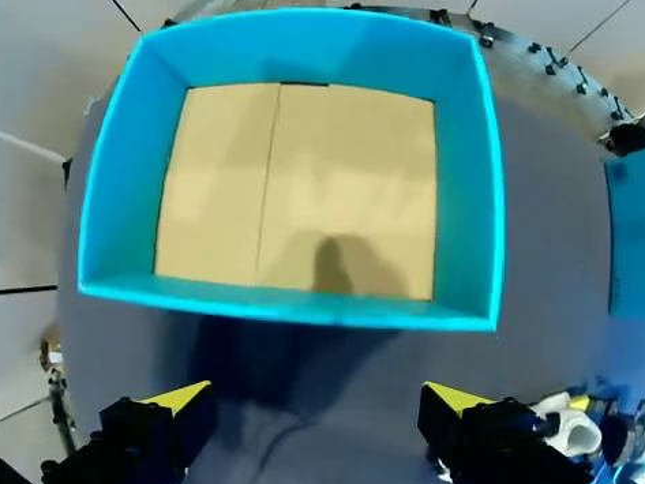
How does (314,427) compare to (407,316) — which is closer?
(407,316)

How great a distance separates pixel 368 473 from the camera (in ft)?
1.019

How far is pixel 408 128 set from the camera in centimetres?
35.0

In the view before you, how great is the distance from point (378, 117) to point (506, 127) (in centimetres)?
21.1

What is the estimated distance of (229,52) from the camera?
28.7 centimetres

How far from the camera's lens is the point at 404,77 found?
31.5cm

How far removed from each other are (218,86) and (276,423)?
475mm

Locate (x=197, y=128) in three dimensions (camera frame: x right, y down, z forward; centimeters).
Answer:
(-17.0, -16.1, 35.1)

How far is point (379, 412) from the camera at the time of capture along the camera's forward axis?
1.052 feet

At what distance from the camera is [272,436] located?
1.042 feet

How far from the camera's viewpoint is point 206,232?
1.112ft

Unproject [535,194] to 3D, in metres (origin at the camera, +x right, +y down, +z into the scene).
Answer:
(0.320, -0.084, 0.347)

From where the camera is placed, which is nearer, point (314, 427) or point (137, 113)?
point (137, 113)

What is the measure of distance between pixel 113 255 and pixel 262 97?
0.893ft

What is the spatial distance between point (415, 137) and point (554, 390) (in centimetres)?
46.5

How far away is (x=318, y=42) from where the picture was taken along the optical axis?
273 mm

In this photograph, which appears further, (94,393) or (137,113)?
(94,393)

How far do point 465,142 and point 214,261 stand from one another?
1.035ft

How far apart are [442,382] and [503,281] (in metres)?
0.160

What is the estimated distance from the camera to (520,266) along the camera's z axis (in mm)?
337

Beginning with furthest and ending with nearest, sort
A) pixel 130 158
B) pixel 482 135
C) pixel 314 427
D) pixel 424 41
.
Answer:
1. pixel 314 427
2. pixel 130 158
3. pixel 424 41
4. pixel 482 135

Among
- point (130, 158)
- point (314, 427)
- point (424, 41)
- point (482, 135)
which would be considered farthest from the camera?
point (314, 427)

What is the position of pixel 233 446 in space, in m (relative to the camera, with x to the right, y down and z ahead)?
(-0.126, 0.282, 0.315)
